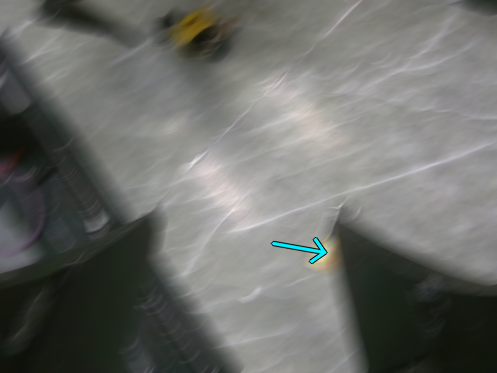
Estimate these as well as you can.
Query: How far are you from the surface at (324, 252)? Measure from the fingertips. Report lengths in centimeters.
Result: 20.6
